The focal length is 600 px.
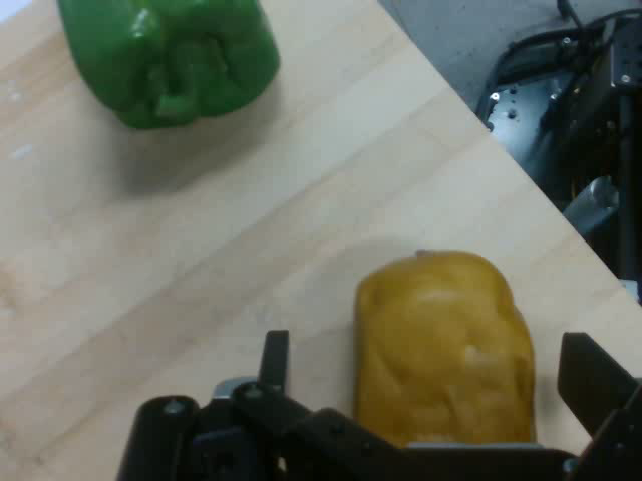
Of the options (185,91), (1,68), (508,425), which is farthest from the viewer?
(1,68)

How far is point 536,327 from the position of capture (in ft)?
0.720

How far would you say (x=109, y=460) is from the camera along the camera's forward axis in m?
0.219

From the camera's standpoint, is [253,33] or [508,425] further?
[253,33]

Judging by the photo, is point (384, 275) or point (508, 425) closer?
point (508, 425)

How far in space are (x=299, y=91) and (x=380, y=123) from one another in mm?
36

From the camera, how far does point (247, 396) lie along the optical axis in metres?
0.127

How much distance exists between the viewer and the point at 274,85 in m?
0.248

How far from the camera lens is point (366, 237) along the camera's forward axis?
231 mm

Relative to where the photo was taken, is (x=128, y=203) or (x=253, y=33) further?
(x=128, y=203)

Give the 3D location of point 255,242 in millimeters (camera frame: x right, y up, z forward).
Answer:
(-26, -1, 234)

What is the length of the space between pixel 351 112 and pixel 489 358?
4.56 inches

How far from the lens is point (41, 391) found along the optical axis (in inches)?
8.91

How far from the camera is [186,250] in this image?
235 millimetres

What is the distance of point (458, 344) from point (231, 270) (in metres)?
0.096

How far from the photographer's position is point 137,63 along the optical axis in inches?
7.68

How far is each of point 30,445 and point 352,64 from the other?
7.47 inches

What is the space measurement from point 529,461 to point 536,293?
0.127m

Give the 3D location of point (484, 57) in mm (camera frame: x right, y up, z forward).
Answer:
(239, 269, 900)

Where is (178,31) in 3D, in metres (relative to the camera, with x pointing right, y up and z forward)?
(-0.045, 0.065, 0.191)

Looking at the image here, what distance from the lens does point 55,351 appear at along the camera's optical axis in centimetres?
22.9

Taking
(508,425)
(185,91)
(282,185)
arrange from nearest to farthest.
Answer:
(508,425) < (185,91) < (282,185)

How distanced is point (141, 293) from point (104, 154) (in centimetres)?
6.0
